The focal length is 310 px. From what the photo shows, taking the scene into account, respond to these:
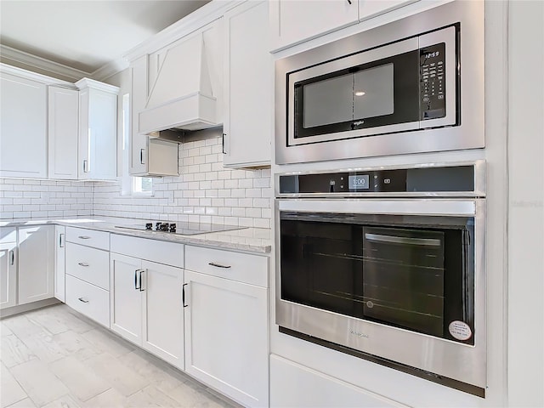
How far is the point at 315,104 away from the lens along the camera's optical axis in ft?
4.18

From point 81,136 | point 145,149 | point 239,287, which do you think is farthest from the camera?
point 81,136

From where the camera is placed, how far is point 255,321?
1.52 meters

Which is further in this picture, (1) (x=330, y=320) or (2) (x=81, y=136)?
(2) (x=81, y=136)

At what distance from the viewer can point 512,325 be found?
888mm

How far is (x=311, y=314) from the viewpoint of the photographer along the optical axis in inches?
50.6

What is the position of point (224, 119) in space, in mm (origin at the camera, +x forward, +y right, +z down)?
(2084, -319, -572)

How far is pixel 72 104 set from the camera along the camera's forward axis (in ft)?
11.5

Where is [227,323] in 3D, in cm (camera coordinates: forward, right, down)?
(164, -24, 64)

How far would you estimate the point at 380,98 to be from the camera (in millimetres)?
1108

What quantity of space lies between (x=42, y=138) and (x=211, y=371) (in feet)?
10.3

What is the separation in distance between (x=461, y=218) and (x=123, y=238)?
2192 mm

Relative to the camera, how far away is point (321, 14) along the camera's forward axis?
124cm

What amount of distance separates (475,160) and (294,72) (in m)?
0.79

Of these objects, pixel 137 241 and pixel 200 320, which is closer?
pixel 200 320

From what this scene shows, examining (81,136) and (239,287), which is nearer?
(239,287)

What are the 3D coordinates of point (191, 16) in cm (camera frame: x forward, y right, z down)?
(221, -58, -135)

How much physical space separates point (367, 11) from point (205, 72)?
1.36 metres

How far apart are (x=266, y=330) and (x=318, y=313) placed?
0.34 metres

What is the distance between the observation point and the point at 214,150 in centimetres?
265

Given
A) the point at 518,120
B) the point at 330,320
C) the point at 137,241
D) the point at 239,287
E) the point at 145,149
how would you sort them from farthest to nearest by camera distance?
the point at 145,149, the point at 137,241, the point at 239,287, the point at 330,320, the point at 518,120

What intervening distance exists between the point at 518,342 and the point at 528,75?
0.77 metres

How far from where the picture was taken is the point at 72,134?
350cm
